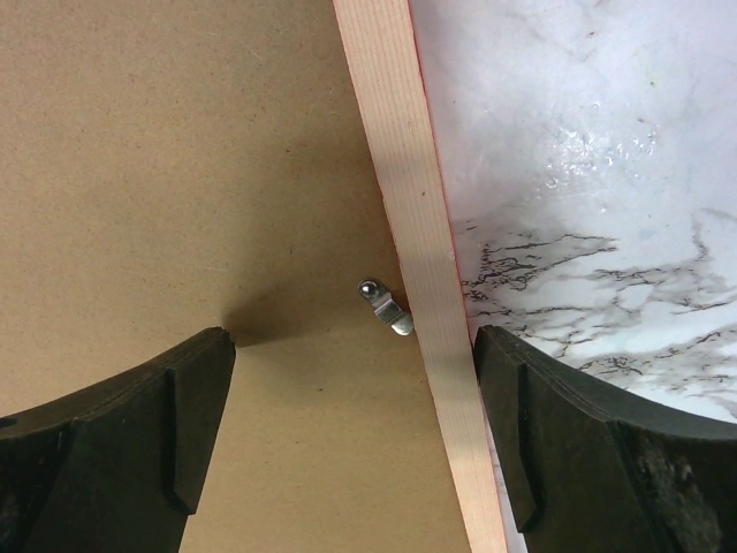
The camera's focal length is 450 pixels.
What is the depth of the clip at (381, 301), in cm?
15.2
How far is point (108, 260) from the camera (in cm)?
14.5
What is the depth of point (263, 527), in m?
0.21
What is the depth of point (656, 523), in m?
0.06
